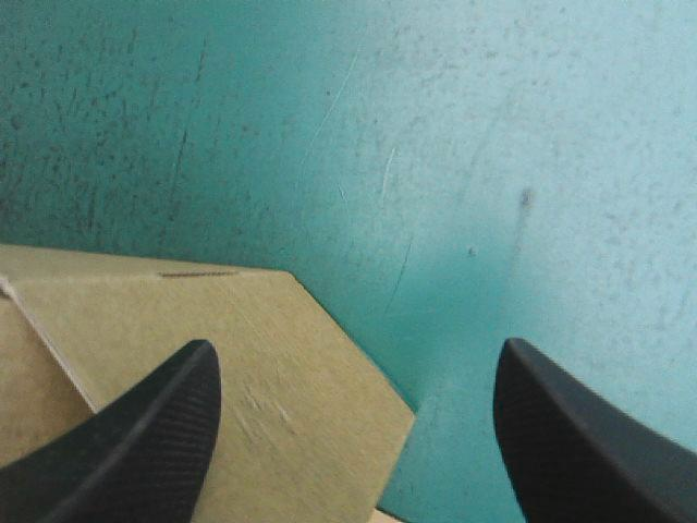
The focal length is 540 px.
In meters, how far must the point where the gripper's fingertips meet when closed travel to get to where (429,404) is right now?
0.173

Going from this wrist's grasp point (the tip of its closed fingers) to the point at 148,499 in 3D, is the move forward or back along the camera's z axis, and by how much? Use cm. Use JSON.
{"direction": "back", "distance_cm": 3.8}

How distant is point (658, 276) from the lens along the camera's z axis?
25.6cm

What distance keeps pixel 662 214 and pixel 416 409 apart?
153 mm

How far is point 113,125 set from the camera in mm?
324

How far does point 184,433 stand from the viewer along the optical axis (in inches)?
3.93

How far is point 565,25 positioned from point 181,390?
254 mm

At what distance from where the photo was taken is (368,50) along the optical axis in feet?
0.951

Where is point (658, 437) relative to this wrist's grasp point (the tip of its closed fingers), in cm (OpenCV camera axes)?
(4.5, -0.2, -4.2)

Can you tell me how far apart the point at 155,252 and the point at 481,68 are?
0.686 feet

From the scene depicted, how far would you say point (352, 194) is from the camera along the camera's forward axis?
0.955 ft

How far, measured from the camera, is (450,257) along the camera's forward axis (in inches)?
10.97

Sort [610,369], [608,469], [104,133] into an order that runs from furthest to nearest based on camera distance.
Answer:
[104,133]
[610,369]
[608,469]

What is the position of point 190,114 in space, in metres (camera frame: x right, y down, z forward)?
(-0.092, -0.070, 0.314)

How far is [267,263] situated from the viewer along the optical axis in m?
0.302

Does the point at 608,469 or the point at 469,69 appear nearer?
the point at 608,469

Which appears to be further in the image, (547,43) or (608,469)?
(547,43)

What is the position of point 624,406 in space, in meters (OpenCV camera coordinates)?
(0.132, 0.082, 0.259)

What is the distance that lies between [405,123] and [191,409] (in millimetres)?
213

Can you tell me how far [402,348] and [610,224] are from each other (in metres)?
0.119

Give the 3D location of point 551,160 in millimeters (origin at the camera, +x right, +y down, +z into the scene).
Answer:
(101, -37, 267)

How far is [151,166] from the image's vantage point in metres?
0.318

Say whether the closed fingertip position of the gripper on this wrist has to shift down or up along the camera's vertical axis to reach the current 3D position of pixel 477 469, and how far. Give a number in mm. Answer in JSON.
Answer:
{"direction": "down", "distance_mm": 86}

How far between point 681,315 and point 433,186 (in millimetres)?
130

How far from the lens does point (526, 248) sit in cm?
27.0

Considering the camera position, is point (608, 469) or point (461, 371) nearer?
point (608, 469)

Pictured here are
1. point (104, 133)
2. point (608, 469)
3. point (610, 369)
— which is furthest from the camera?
point (104, 133)
